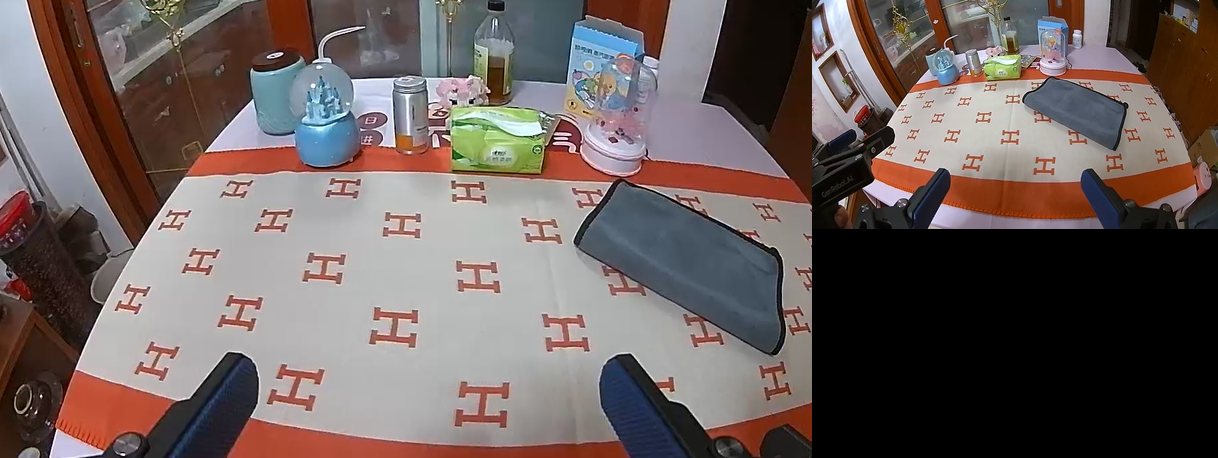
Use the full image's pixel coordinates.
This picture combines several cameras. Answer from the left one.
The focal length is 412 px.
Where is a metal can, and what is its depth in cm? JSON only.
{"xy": [411, 115], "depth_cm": 58.6}
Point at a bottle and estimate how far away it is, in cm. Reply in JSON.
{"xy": [494, 56], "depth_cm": 67.4}
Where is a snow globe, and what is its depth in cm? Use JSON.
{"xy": [325, 122], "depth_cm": 56.4}
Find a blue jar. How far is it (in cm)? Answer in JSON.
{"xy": [275, 93], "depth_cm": 62.9}
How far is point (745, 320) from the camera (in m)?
0.36
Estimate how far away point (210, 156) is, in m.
0.65
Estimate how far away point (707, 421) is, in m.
0.30
